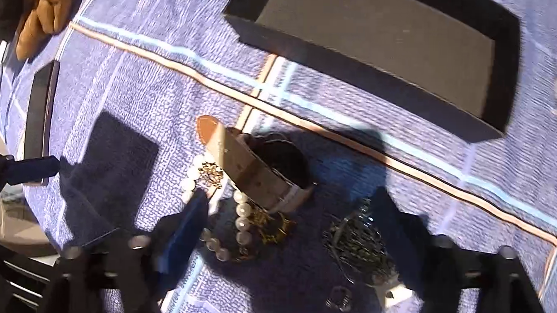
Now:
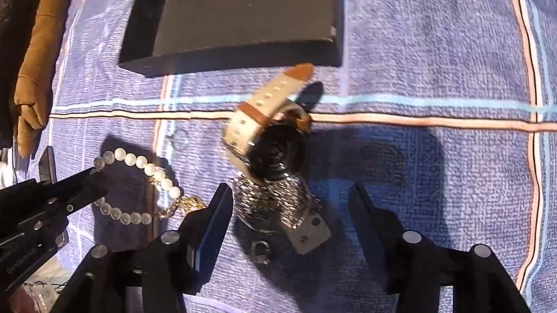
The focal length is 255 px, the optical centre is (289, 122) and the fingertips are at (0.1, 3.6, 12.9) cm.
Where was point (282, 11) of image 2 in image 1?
[438, 59]
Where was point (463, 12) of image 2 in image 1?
out of view
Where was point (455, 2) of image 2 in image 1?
[556, 127]
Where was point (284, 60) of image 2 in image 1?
[429, 114]
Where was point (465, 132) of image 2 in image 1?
[524, 234]
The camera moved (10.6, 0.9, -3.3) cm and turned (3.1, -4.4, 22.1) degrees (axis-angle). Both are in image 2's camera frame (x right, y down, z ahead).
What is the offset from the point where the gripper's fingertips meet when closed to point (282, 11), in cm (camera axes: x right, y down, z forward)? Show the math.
Match in image 1: (438, 59)
Lens distortion: too large to triangulate
Depth by eye ≈ 19.2 cm
Right of the camera ≈ -0.5 cm
Down from the camera ≈ -8.9 cm
From the fingertips = (right, down, depth) − fingertips = (-0.5, -8.9, 19.2) − (0.1, 3.6, 12.9) = (-0.6, -12.5, 6.3) cm
Is that point where the fingertips would close? no
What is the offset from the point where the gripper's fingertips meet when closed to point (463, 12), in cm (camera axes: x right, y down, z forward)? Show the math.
Match in image 1: out of view, so can't triangulate
Depth by eye ≈ 14.2 cm
Right of the camera ≈ 12.9 cm
Down from the camera ≈ -8.1 cm
From the fingertips = (right, down, depth) − fingertips = (12.9, -8.1, 14.2) − (0.1, 3.6, 12.9) = (12.8, -11.7, 1.3) cm
Is that point where the fingertips would close? no
